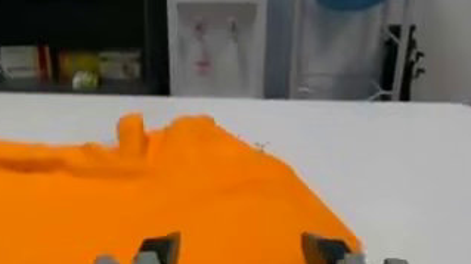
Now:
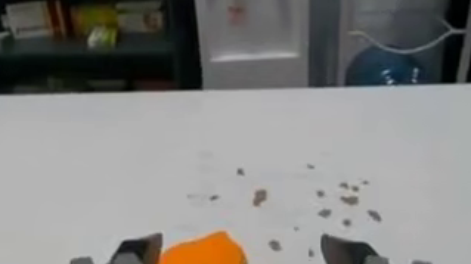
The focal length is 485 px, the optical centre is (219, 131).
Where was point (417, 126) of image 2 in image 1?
[308, 119]
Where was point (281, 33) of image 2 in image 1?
[240, 85]
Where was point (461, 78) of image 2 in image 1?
hidden
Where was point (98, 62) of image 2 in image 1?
hidden
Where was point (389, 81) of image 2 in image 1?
hidden
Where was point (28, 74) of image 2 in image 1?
hidden
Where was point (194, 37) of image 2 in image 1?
[165, 85]
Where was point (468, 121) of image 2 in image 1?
[339, 118]
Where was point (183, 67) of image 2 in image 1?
hidden
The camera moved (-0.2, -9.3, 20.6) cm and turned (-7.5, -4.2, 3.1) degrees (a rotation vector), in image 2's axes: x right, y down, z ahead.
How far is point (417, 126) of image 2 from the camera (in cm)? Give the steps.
Same point in image 1: (308, 119)
Lens distortion: small
Corrected for the turn = (308, 119) rotated by (7.5, 4.2, -3.1) degrees = (344, 48)
Shift in y = 48 - 126 = -78 px
Pixels from centre = 48 - 131 = -83 px
Depth = (focal length × move down - pixels from centre × move ahead) / shift = (485 × (-9.3) - (-83) × 20.6) / (-78) = (-4510.5 - (-1709.8)) / (-78) = -2800.7 / (-78) = 35.9 cm
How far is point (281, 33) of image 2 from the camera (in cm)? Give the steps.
Same point in image 1: (240, 85)
Lens distortion: small
Corrected for the turn = (240, 85) rotated by (7.5, 4.2, -3.1) degrees = (272, 17)
Shift in y = 17 - 33 = -16 px
Pixels from centre = 17 - 131 = -114 px
Depth = (focal length × move down - pixels from centre × move ahead) / shift = (485 × (-9.3) - (-114) × 20.6) / (-16) = (-4510.5 - (-2348.4)) / (-16) = -2162.1 / (-16) = 135.1 cm
